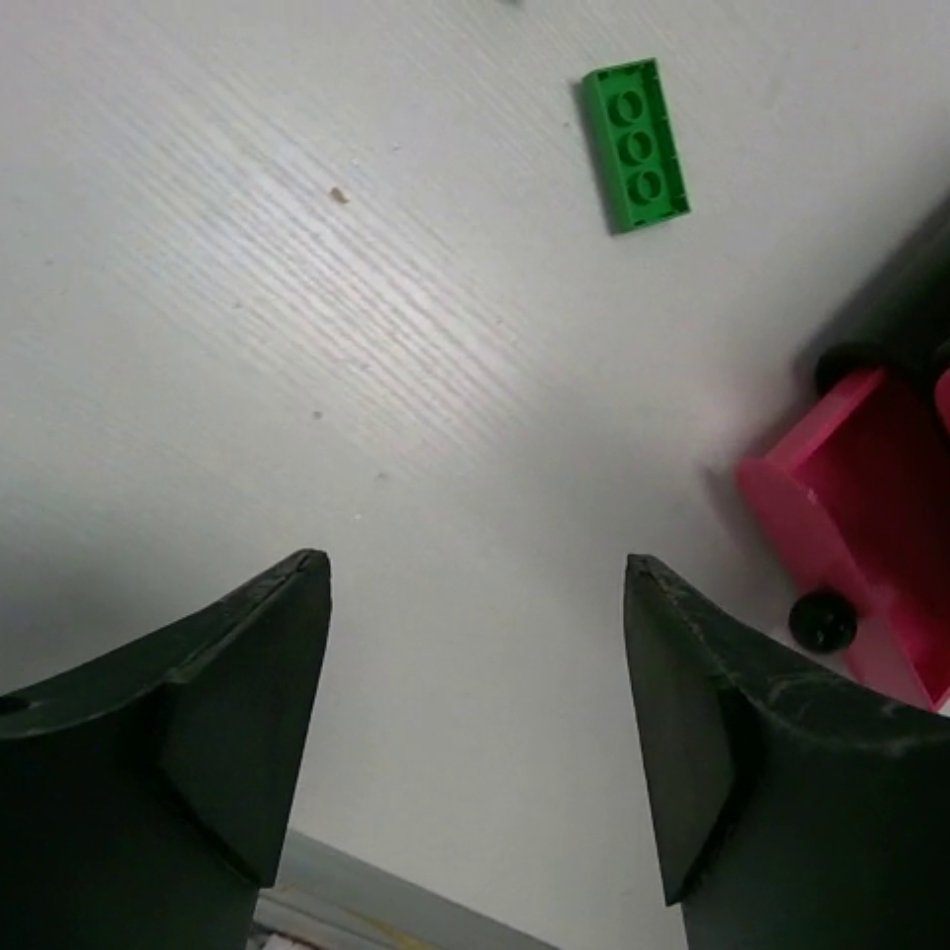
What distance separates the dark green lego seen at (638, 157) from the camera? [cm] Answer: It's about 32.4 cm away.
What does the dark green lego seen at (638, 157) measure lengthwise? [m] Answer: Roughly 0.064 m at its longest.
